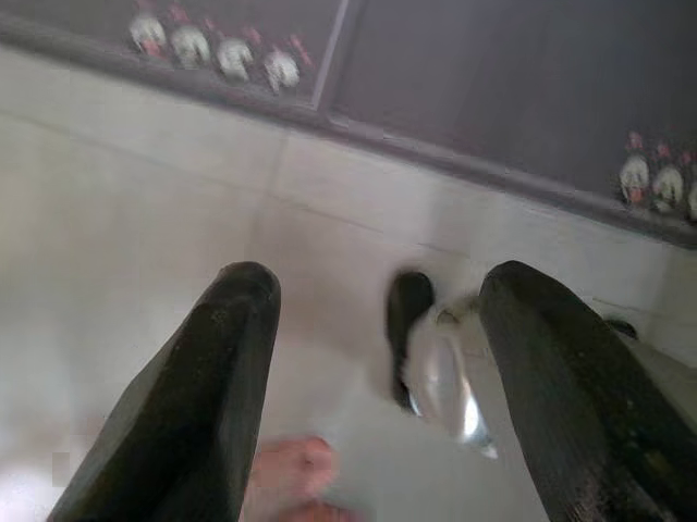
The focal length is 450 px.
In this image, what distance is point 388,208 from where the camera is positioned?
608 millimetres

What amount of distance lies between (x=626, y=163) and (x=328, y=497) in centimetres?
62.8

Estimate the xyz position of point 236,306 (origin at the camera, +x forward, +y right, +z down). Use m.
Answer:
(0.074, -0.019, 0.008)

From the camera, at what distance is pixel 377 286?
61.2 centimetres

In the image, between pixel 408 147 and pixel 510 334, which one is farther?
pixel 408 147

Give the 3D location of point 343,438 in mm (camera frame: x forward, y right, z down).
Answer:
(606, -8, 252)

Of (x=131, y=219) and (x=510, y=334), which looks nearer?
(x=510, y=334)

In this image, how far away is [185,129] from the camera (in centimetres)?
61.0

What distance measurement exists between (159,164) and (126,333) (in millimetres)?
243

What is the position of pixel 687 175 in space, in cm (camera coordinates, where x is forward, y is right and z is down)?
(59.7, 47.2, -11.6)

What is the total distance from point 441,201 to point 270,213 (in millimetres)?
240

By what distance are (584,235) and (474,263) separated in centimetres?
16.0

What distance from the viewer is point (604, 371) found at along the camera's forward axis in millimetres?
62

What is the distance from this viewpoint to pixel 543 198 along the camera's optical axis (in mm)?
606

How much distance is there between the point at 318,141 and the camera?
0.605 m

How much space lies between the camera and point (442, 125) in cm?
59.9

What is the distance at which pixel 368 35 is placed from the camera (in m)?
0.596

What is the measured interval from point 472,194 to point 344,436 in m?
0.383

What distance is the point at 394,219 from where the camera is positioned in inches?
23.96

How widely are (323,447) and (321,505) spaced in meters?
0.088

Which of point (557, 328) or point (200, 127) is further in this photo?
point (200, 127)
